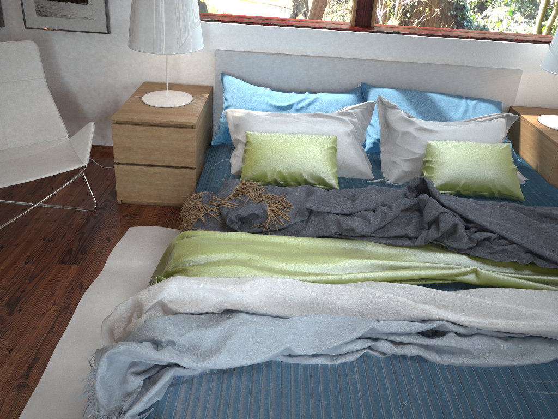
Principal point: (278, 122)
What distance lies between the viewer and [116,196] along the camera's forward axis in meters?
2.67

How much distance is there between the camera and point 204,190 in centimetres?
229

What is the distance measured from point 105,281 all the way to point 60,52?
155 cm

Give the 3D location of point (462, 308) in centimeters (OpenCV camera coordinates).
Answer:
(60, 60, 155)

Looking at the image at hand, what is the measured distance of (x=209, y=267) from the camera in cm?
156

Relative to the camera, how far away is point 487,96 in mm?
2953

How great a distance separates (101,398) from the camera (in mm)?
1220

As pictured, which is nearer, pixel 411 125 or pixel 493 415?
pixel 493 415

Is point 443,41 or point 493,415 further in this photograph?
point 443,41

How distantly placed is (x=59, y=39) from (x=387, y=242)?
89.5 inches

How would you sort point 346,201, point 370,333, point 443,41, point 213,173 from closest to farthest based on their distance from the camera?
1. point 370,333
2. point 346,201
3. point 213,173
4. point 443,41

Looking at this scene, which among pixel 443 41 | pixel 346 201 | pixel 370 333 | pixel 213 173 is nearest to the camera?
pixel 370 333

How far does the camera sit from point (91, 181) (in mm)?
2806

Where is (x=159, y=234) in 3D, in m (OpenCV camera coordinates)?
(-0.59, 0.55, 2.34)

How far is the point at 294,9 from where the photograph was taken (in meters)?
2.94

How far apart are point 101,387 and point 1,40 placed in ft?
7.85

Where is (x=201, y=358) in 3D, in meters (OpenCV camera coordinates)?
(-0.20, 0.63, 1.26)

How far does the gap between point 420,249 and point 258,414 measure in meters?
0.85

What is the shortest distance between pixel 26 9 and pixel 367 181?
2187 mm

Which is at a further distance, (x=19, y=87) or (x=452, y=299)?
(x=19, y=87)

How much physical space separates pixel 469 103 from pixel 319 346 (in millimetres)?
1927

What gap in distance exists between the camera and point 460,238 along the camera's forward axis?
173 cm

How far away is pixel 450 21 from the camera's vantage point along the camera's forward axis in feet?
9.72
